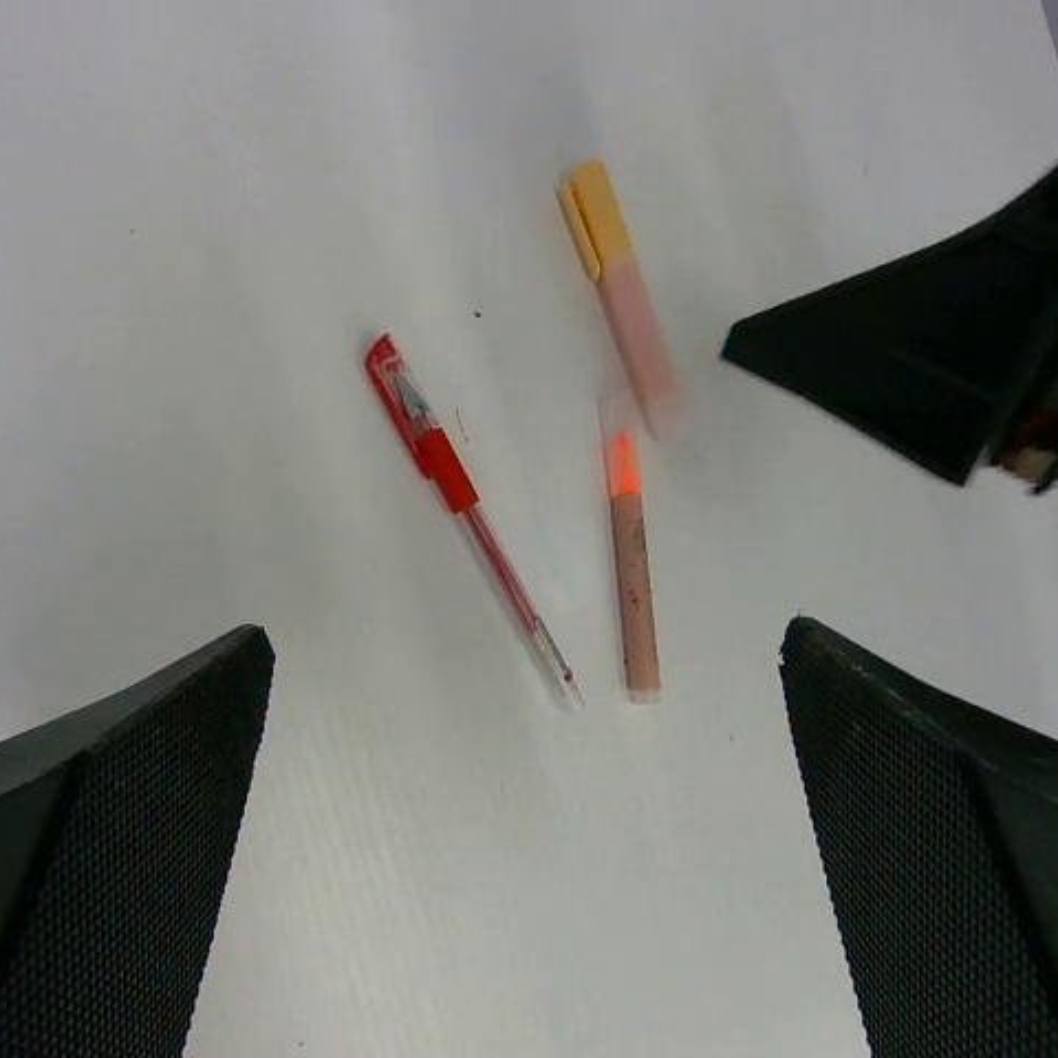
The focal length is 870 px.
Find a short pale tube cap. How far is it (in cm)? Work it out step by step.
Location: (618, 298)
Opposite edges: (575, 163), (664, 419)
Span in pixels = sqrt((664 - 575)^2 + (419 - 163)^2) = 271 px
Real span ≈ 10.9 cm
Distance = focal length * real span / span in pixels = 870 * 10.9 / 271 = 35.0 cm
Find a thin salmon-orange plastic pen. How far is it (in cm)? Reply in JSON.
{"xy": [633, 591], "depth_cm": 33.4}
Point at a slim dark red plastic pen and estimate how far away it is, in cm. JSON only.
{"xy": [468, 514], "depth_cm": 30.5}
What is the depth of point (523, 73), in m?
0.36
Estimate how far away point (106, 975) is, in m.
0.09
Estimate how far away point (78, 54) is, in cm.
26.5
